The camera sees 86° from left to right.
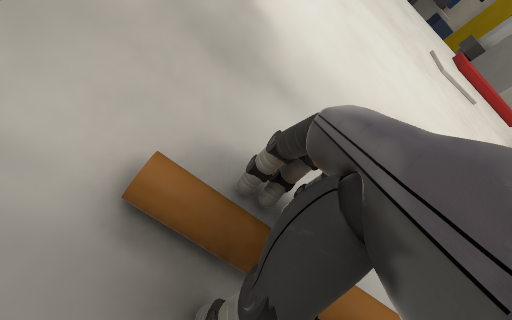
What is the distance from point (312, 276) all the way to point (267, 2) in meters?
0.429

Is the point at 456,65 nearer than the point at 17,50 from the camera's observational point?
No

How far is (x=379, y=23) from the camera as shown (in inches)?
35.13

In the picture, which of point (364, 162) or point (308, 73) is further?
point (308, 73)

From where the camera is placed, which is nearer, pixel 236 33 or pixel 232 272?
pixel 232 272

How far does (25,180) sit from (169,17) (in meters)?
0.190

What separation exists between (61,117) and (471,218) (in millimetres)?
179

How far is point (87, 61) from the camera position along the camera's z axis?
7.00 inches

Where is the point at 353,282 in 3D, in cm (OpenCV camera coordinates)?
(2.7, 3.4, 7.8)

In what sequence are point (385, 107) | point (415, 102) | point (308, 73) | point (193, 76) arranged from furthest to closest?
point (415, 102) → point (385, 107) → point (308, 73) → point (193, 76)

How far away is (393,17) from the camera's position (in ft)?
3.837

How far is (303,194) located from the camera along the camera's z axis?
0.084 meters

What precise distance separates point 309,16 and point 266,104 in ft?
1.032

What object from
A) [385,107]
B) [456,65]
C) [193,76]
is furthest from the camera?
[456,65]

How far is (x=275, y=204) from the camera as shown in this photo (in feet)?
0.646

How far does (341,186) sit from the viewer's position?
3.11 inches

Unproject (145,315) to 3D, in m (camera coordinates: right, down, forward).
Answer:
(-0.051, 0.072, 0.128)

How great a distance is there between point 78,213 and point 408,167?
140 millimetres

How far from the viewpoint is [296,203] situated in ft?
0.274

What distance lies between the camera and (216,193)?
0.493 ft

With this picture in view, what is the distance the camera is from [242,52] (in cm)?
29.7

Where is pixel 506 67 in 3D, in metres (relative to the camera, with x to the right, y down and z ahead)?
(2.371, -0.875, 2.617)

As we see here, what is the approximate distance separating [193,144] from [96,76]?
2.91 inches
